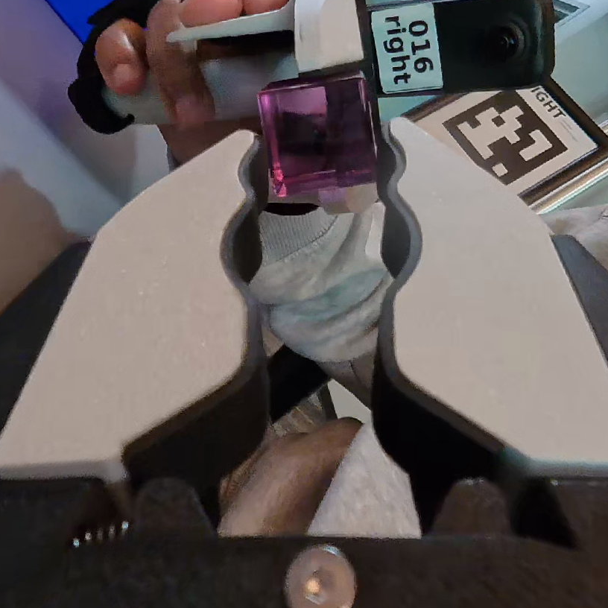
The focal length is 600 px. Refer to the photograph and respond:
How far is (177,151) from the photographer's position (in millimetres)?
267

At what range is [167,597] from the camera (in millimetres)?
56

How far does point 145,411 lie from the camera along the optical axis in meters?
0.073

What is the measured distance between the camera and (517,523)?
0.236ft

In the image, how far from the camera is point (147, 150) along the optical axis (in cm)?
38.6

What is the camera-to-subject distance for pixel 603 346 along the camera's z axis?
77 mm

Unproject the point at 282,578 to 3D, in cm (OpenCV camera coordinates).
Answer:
(-0.2, 2.2, 5.7)

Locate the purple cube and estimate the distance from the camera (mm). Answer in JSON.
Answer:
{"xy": [317, 142], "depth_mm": 134}

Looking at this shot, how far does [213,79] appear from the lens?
21.6cm

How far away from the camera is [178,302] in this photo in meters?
0.085
